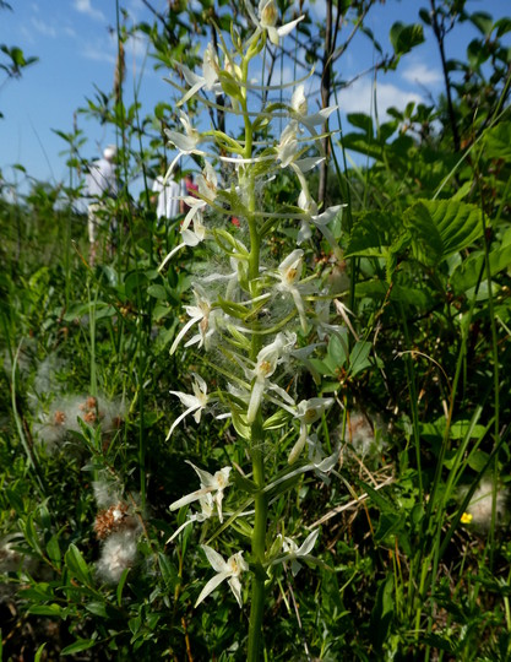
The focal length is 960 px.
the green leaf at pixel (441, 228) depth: 21.4 inches
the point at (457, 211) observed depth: 21.4 inches
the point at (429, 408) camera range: 25.7 inches
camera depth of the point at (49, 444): 24.5 inches
